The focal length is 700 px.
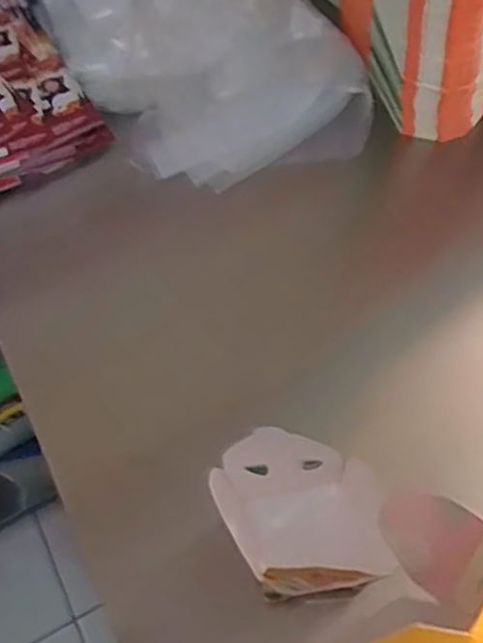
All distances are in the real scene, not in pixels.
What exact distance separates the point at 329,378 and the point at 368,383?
68 mm

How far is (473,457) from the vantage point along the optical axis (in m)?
1.212

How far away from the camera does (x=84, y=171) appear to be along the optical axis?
0.922 metres

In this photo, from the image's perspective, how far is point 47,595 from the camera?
4.577ft

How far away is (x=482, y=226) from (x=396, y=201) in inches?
6.25

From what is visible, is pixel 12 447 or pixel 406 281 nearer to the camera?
pixel 406 281

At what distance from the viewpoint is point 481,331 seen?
44.64 inches

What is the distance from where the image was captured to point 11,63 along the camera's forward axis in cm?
90.9

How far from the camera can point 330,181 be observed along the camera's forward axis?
2.926 feet

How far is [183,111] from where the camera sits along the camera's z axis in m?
0.850

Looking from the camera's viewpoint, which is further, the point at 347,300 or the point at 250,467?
the point at 347,300

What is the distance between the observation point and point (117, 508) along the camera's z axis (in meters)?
1.387

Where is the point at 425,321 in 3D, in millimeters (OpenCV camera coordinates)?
(298, 1, 1129)

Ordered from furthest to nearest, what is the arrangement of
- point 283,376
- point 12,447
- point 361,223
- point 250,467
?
point 12,447
point 283,376
point 361,223
point 250,467

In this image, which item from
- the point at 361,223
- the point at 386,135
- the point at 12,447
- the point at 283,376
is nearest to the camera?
the point at 386,135

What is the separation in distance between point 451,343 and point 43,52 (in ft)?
2.482

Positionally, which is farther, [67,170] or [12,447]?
[12,447]

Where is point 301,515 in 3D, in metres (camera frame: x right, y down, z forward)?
(0.056, 0.178, 0.637)

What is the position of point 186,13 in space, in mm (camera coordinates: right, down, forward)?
(-63, -354, 811)

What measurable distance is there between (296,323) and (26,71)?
547mm

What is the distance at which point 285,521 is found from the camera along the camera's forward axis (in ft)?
2.099

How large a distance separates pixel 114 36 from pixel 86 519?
35.95 inches

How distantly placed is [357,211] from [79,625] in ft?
3.302
